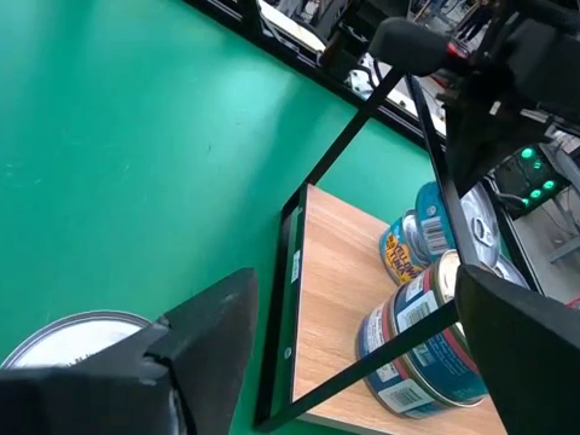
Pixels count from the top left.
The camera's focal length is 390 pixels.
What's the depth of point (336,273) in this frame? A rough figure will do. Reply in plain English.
0.30 m from the camera.

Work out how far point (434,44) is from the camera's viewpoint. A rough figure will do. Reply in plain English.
About 0.23 m from the camera.

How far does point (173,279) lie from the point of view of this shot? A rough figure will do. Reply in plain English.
Close to 0.28 m.

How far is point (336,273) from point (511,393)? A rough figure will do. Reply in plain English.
Estimated: 0.22 m.

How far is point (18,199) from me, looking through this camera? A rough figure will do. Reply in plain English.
The camera is 0.26 m from point (18,199).

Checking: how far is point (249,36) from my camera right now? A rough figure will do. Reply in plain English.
0.59 m.

